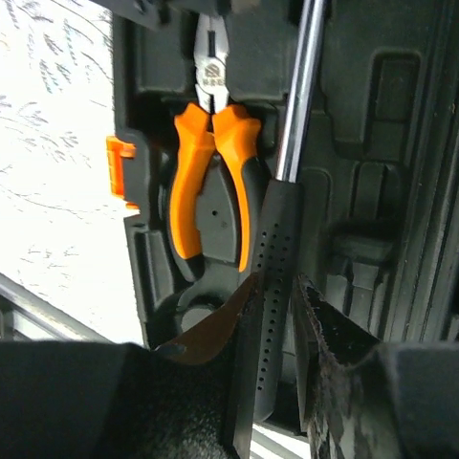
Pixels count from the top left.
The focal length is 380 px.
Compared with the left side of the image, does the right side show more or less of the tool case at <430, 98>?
more

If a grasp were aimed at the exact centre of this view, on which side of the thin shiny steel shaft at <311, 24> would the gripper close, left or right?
left

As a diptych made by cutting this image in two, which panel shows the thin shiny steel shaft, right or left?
right

